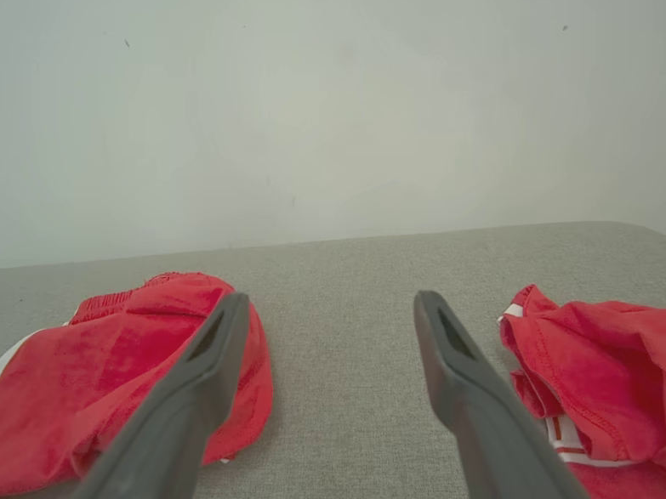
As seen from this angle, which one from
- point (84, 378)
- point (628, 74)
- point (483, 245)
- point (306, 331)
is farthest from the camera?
point (628, 74)

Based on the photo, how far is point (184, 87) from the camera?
557mm

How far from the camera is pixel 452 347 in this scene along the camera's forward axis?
0.091 meters

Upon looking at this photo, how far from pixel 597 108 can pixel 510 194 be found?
0.149 metres

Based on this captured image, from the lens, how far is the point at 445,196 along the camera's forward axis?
0.596 metres

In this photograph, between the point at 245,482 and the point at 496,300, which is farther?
the point at 496,300

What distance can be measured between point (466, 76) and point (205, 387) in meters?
0.540

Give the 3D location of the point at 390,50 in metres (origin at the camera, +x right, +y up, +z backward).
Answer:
(0.071, 0.244, -0.518)

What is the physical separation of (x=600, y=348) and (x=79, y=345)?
12.46 inches

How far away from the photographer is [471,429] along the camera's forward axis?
2.77 inches

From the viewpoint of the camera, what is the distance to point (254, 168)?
1.970ft

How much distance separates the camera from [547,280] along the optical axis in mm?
358

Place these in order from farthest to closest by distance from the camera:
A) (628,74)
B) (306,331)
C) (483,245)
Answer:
(628,74), (483,245), (306,331)

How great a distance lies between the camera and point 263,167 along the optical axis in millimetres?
598

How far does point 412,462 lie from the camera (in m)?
0.223

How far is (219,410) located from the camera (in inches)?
3.33

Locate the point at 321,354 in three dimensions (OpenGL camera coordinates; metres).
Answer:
(-0.008, -0.076, -0.301)

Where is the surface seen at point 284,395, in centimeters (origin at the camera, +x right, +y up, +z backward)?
(-3.2, -9.6, -27.2)

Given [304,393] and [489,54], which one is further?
[489,54]

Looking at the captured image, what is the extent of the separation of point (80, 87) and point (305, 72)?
30.4 centimetres

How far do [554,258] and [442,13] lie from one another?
317mm

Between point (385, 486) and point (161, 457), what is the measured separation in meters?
0.185
